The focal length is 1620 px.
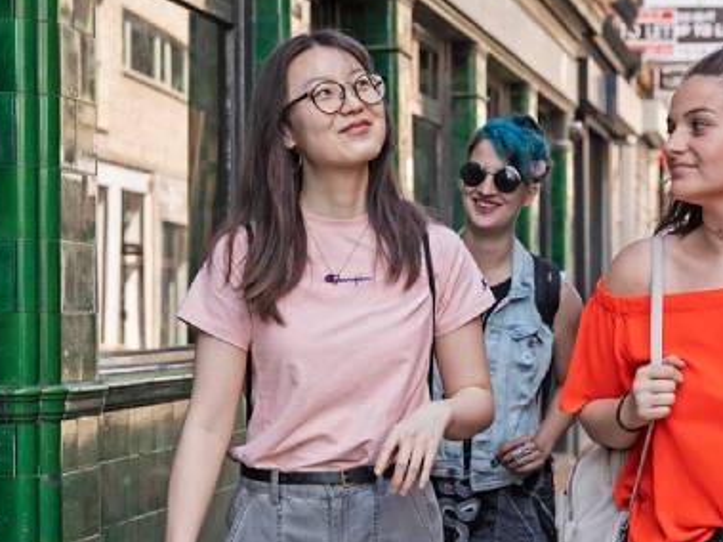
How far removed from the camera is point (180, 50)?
6035 millimetres

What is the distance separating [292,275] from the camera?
2901 millimetres

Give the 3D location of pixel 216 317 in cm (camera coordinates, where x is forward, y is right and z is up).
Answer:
(296, -27, -9)

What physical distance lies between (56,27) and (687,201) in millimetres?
2119

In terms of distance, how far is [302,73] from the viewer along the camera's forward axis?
3013mm

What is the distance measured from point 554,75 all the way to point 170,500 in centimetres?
1173

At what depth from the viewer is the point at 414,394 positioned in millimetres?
2931

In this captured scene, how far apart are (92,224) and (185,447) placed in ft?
6.22

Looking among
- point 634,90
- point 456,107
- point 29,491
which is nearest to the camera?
point 29,491

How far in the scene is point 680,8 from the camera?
18.7 metres

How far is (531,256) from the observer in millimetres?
4523

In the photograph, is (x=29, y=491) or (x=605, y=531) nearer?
(x=605, y=531)

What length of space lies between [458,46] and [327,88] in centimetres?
774

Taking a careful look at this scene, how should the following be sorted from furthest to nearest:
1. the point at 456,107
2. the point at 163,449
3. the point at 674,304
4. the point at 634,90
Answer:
the point at 634,90, the point at 456,107, the point at 163,449, the point at 674,304

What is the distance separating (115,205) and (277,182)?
2.60m

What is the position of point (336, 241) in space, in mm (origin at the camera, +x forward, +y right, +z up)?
(2987, -46, 54)

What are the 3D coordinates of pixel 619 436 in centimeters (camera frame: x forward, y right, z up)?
(299, 48, -31)

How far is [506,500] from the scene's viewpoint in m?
4.32

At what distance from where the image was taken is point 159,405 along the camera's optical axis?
17.2 feet

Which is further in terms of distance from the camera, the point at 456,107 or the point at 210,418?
the point at 456,107

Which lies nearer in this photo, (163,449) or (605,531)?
(605,531)

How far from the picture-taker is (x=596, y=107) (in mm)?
16740

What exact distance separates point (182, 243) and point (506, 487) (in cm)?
226
